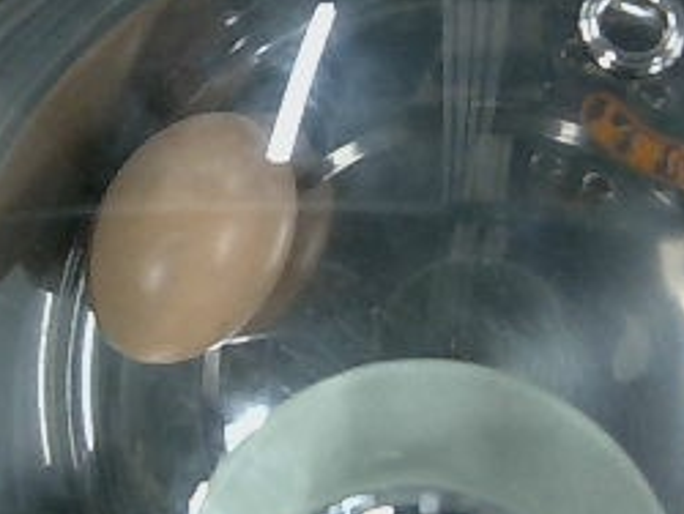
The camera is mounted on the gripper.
- Compared with the egg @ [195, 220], which side is the lid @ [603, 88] on in the image, left or right?
- Right.
- Is the egg skinnier than 8 centimetres?
- Yes.
- Judging by the image, which way, down or up, should the egg go to reach the lid?
- Up.
